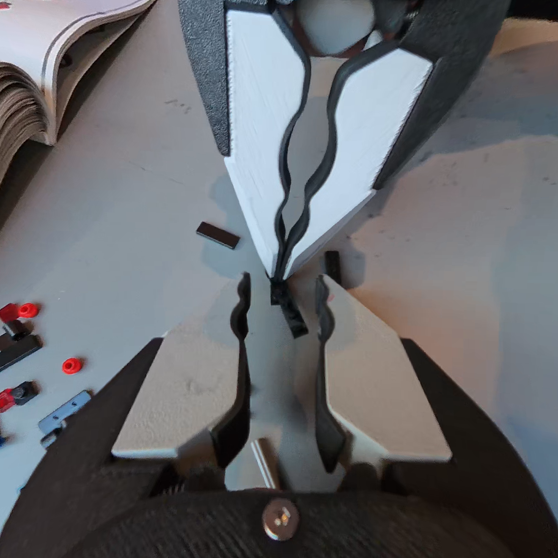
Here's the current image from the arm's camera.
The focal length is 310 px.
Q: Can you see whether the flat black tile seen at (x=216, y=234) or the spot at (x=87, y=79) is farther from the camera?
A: Farther: the spot at (x=87, y=79)
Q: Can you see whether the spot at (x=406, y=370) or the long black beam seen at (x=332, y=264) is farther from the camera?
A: Farther: the long black beam seen at (x=332, y=264)
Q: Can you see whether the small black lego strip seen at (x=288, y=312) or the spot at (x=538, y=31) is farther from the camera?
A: Farther: the spot at (x=538, y=31)
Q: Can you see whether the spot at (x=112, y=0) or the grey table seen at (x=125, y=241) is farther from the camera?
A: Farther: the spot at (x=112, y=0)
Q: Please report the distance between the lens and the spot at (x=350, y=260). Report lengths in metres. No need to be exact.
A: Approximately 0.18 metres.
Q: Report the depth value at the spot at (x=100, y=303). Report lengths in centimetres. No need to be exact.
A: About 16 centimetres from the camera.
